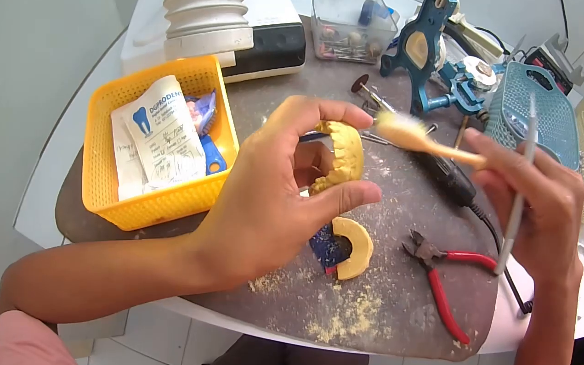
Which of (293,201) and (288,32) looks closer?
(293,201)

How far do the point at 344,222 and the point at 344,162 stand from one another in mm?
79

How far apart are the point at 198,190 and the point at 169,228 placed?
6.1 centimetres

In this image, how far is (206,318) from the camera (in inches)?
8.07

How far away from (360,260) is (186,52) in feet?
0.65

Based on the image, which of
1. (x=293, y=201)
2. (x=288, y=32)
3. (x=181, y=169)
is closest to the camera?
(x=293, y=201)

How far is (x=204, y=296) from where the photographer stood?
0.21 meters

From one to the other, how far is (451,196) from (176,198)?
0.839 ft

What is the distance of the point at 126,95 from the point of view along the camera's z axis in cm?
23.8

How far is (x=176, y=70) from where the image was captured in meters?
0.24

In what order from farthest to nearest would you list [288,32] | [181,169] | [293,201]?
1. [288,32]
2. [181,169]
3. [293,201]

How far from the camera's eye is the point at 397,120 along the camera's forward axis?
0.16m

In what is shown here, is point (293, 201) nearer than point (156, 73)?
Yes

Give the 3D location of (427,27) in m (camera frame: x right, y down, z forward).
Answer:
(0.127, -0.148, 0.216)

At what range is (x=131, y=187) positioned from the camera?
235 mm

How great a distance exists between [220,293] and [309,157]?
132mm

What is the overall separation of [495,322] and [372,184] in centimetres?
22.3

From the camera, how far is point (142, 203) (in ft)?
0.61

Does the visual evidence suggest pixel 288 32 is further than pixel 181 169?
Yes

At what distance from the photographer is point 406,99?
316 mm

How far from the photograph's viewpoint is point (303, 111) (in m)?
0.17

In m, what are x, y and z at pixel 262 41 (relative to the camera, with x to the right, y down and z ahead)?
(-0.030, -0.139, 0.253)

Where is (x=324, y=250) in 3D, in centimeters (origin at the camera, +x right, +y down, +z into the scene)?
(2.8, 5.8, 23.6)
